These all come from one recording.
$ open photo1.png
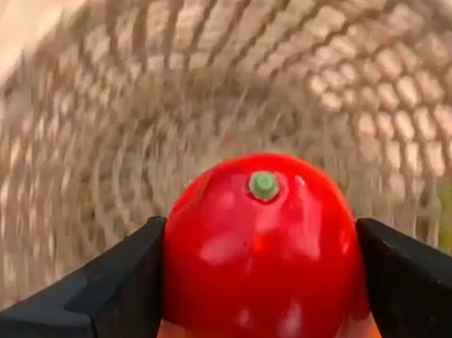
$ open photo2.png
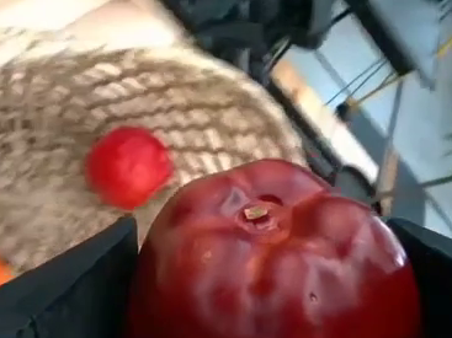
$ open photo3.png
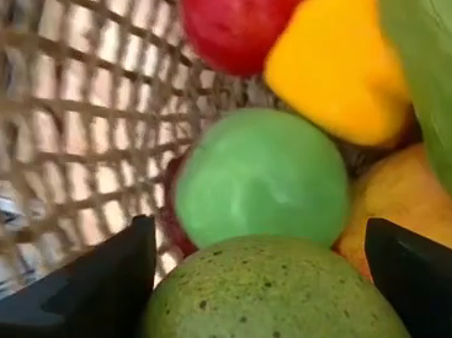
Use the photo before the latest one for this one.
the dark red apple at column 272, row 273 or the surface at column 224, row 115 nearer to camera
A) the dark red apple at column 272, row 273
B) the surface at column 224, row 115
A
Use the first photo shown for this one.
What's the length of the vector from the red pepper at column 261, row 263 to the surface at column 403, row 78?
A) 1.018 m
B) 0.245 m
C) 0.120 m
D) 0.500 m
B
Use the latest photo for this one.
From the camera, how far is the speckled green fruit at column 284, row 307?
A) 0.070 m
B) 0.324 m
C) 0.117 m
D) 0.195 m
A
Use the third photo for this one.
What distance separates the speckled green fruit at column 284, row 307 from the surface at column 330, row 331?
0.009 m.
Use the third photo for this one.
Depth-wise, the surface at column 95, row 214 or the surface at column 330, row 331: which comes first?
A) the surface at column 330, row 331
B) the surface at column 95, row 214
A
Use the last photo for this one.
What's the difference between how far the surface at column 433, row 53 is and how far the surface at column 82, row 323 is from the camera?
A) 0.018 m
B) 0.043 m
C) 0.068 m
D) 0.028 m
C
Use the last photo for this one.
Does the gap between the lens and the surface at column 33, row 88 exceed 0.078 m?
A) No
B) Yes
B
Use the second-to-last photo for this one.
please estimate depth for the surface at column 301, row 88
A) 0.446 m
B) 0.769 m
B
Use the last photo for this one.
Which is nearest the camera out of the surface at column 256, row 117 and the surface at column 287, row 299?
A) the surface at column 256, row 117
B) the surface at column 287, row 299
B
